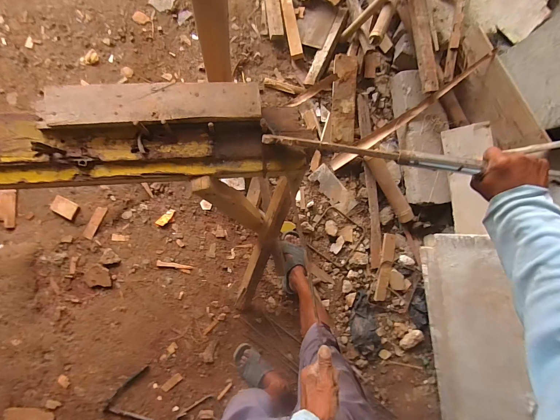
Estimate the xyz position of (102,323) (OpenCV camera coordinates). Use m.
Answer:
(-0.707, 0.455, 1.143)

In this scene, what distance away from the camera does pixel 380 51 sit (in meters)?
1.358

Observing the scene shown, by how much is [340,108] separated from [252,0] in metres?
0.654

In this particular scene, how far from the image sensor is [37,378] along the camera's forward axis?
1.085 metres

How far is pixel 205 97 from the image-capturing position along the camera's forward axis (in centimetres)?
45.3

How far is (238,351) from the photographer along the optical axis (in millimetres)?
1209

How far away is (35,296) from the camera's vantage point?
1.098 metres

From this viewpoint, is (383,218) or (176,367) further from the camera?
(383,218)

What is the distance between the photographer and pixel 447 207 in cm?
131.0

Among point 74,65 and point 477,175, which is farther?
point 74,65

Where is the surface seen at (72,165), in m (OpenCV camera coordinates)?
(-0.322, -0.069, 0.444)

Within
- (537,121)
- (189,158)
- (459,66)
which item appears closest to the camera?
(189,158)

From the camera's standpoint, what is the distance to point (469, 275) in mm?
1097

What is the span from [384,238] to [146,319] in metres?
1.073

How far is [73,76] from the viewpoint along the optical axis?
3.968ft

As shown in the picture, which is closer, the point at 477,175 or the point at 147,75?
the point at 477,175

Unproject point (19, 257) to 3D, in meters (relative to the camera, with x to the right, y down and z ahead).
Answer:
(-1.007, 0.185, 1.104)

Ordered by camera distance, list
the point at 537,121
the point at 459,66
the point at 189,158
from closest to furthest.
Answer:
the point at 189,158 < the point at 537,121 < the point at 459,66

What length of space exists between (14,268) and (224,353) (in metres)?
0.874

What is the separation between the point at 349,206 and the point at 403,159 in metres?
0.866

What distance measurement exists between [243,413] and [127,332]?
70.1 cm

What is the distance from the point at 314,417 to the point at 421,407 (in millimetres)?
1208

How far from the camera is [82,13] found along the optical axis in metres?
1.239
